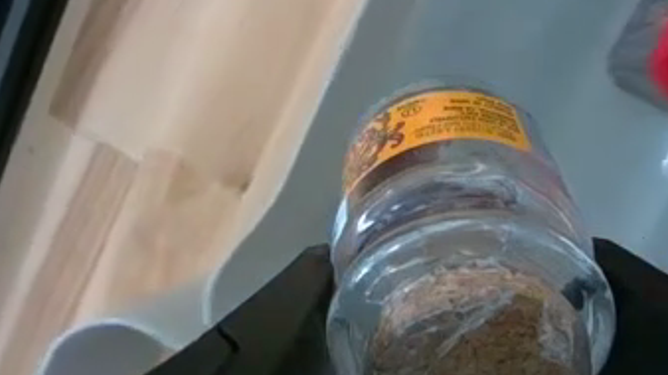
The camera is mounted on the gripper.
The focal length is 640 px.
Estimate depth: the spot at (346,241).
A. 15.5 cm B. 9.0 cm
B.

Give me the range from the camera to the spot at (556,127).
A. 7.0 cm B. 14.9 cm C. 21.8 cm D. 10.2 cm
C.

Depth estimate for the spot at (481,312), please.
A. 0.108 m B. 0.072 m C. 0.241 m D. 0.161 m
B.

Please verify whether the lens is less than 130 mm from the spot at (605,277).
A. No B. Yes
B.

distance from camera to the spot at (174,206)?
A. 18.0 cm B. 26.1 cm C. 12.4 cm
B.

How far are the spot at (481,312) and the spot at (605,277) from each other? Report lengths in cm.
2.0 cm

